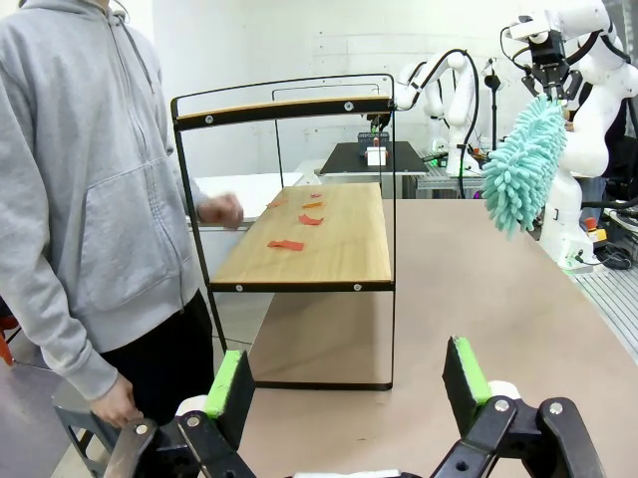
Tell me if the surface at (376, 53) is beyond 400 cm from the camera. no
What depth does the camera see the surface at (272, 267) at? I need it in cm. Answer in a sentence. From the viewpoint of this photo, the surface at (272, 267) is 40.6 cm away.
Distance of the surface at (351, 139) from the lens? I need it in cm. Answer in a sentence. The surface at (351, 139) sits 345.3 cm from the camera.
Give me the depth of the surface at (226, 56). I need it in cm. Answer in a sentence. In camera coordinates, the surface at (226, 56) has a depth of 263.6 cm.
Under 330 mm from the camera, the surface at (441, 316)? no
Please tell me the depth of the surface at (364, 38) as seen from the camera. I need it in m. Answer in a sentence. The surface at (364, 38) has a depth from the camera of 3.121 m.
